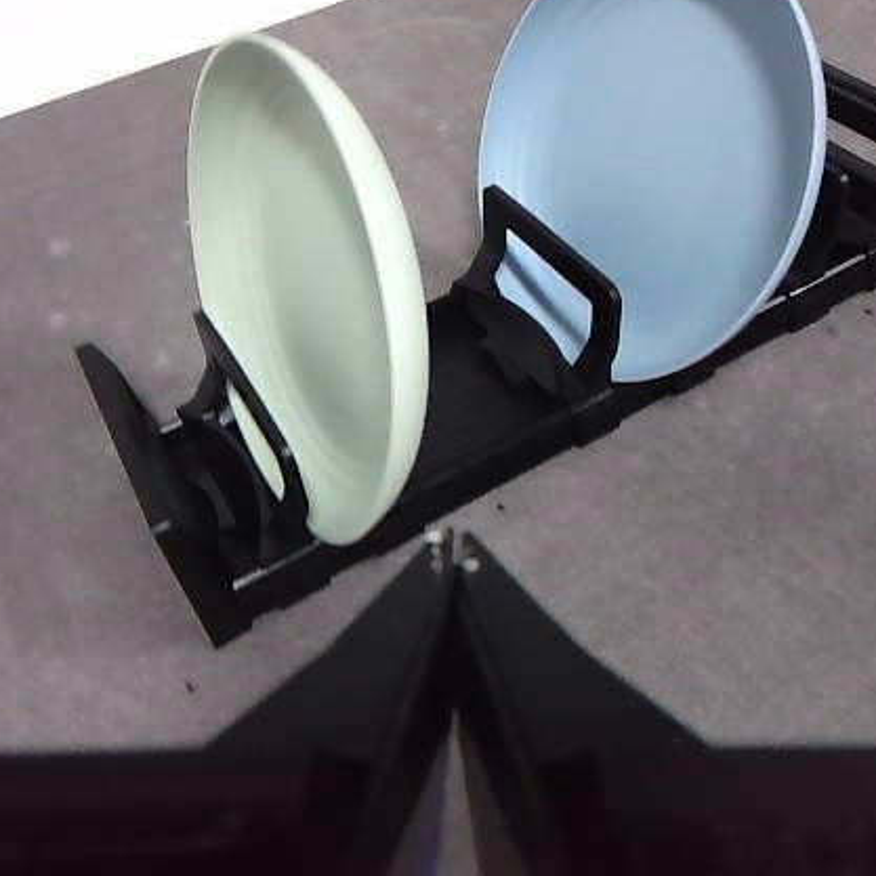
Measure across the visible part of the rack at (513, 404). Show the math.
Physical size ≈ 12.9 cm
Edges: (495, 187), (599, 435)
Size in the image = sqrt((599 - 495)^2 + (435 - 187)^2) = 269 px
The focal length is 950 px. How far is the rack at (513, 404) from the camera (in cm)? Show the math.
Depth = focal length * physical size / size in the image = 950 * 12.9 / 269 = 45.6 cm
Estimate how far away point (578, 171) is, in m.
0.48
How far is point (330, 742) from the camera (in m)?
0.08
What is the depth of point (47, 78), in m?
0.72
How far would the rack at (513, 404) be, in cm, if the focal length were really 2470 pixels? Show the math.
Depth = focal length * physical size / size in the image = 2470 * 12.9 / 269 = 118.4 cm
